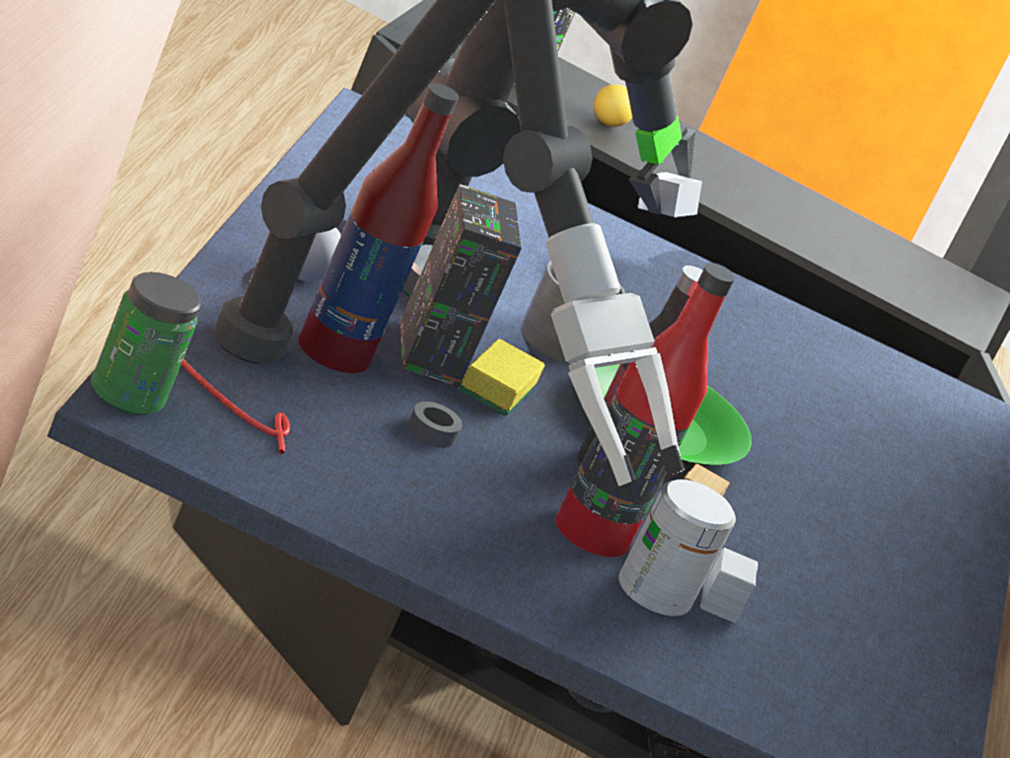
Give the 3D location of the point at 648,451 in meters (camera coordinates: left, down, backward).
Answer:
(-0.133, 0.067, -2.688)

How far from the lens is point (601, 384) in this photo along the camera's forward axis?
3017mm

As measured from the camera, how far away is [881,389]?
3.299 meters

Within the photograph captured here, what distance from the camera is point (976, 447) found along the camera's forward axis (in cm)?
326.7

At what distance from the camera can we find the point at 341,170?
2.694 meters

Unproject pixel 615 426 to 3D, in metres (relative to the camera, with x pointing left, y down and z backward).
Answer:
(-0.103, 0.044, -2.693)

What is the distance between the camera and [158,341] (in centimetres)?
259.0

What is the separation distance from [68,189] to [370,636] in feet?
2.838

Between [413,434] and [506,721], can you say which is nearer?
[413,434]

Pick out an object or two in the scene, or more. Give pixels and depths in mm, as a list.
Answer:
- block [729,585]: 2718 mm

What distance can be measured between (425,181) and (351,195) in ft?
1.423

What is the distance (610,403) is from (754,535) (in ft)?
0.666

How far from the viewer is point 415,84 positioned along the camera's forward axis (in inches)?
103.55

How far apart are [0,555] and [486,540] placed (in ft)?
4.815

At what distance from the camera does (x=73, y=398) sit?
103.12 inches

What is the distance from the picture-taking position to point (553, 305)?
9.939ft

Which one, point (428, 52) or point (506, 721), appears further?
point (506, 721)

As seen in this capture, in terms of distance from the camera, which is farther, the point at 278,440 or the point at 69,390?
the point at 69,390
